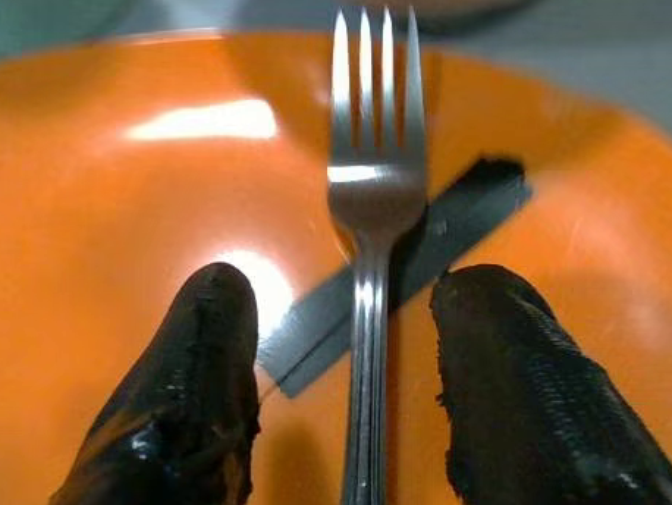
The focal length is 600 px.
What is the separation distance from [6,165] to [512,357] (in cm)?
15.1

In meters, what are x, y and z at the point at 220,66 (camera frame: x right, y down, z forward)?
(-0.034, -0.055, 0.172)

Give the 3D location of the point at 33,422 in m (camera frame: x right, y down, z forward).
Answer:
(-0.069, 0.039, 0.132)

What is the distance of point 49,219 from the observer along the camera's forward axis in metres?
0.159

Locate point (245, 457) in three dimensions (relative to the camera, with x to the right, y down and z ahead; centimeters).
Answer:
(-1.2, 2.7, 7.9)

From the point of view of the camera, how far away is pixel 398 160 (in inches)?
5.95

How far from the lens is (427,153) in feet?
0.498

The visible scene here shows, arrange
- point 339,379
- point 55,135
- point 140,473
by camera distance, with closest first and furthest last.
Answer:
point 140,473 < point 339,379 < point 55,135

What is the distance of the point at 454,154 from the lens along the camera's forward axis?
0.157m

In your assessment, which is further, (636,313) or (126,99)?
(126,99)

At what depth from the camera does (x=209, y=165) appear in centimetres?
16.5

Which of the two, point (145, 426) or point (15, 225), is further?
point (15, 225)

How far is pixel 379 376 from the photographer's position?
0.413ft

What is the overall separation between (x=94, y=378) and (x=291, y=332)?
0.156 ft

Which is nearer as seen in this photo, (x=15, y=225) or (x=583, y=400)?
(x=583, y=400)

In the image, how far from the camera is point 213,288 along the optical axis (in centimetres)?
8.7

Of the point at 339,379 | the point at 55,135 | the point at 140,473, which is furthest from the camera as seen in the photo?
the point at 55,135

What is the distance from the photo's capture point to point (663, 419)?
0.401 feet

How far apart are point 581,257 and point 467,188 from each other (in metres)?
0.032

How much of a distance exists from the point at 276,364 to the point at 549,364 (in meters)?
0.077

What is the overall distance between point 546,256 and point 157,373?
0.102m

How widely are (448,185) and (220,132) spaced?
66 mm

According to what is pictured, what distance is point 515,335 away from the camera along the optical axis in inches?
2.97
